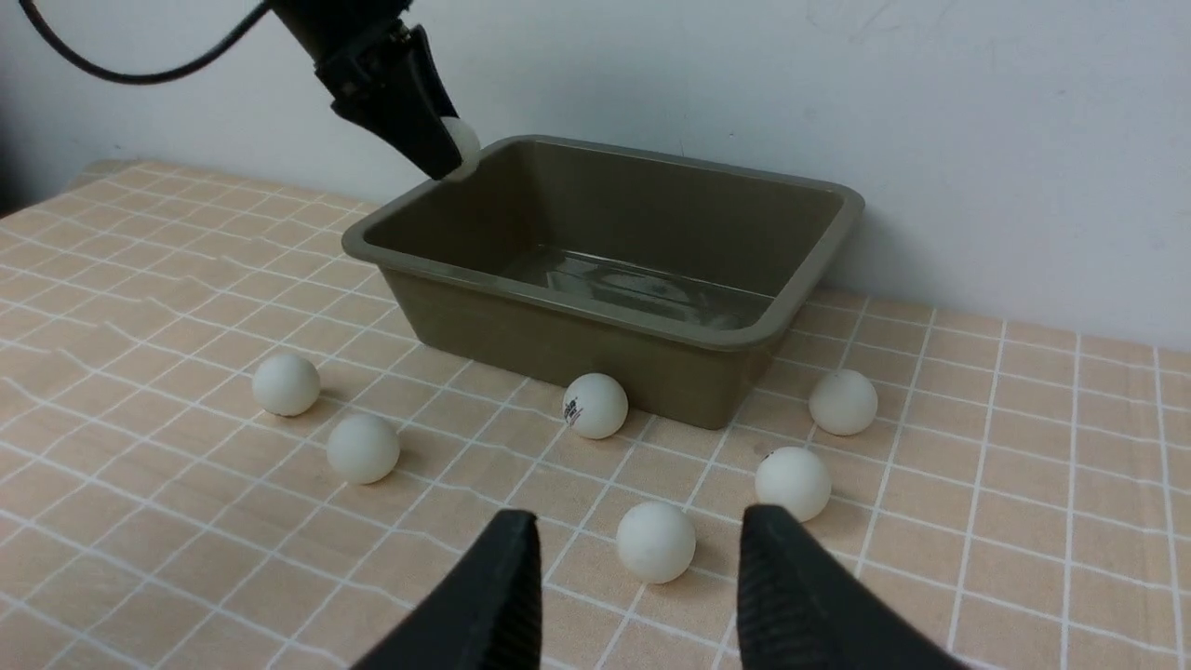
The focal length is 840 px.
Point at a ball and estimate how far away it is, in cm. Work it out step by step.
Pixel: (655, 531)
Opposite edges: (655, 502), (655, 582)
Apparent span = 582 − 502 = 80 px
Real span ≈ 3.9 cm
Distance = focal length × real span / apparent span = 840 × 3.9 / 80 = 41.0 cm
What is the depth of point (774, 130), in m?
0.623
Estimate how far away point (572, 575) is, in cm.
43.9
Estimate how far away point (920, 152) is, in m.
0.587
